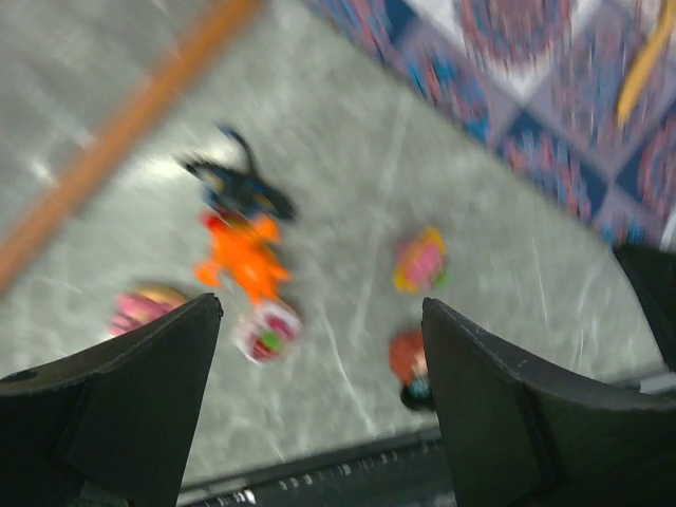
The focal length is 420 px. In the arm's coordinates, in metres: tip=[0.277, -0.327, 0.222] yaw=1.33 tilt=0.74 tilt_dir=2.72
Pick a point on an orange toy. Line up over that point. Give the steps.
Orange toy: pixel (240, 250)
Where the gripper would land: (291, 238)
Error right in the picture ≈ -0.042 m
Error up in the picture ≈ -0.007 m
Picture right, in the arm's axes = (cos(yaw), sin(yaw)) = (cos(1.33), sin(1.33)) = (0.238, 0.971)
Picture up, in the arm's axes = (-sin(yaw), cos(yaw)) = (-0.971, 0.238)
Move = error right * picture right + error up * picture up = -0.042 * (0.238, 0.971) + (-0.007) * (-0.971, 0.238) = (-0.003, -0.042) m
Goal = tip + move = (0.277, -0.327) + (-0.003, -0.042) = (0.274, -0.369) m
Length of the move = sqrt((-0.003)^2 + (-0.042)^2) = 0.042 m
Lined up before moving (within 0.02 m)? 0.042 >= 0.02, so no
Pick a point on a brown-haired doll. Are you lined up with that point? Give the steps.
Brown-haired doll: pixel (407, 361)
Where the gripper would land: (291, 238)
Error right in the picture ≈ 0.096 m
Error up in the picture ≈ -0.103 m
Picture right, in the arm's axes = (cos(yaw), sin(yaw)) = (cos(1.33), sin(1.33)) = (0.238, 0.971)
Picture up, in the arm's axes = (-sin(yaw), cos(yaw)) = (-0.971, 0.238)
Move = error right * picture right + error up * picture up = 0.096 * (0.238, 0.971) + (-0.103) * (-0.971, 0.238) = (0.123, 0.069) m
Goal = tip + move = (0.277, -0.327) + (0.123, 0.069) = (0.400, -0.258) m
Length of the move = sqrt(0.123^2 + 0.069^2) = 0.141 m
Lined up (within 0.02 m)? 0.141 >= 0.02, so no
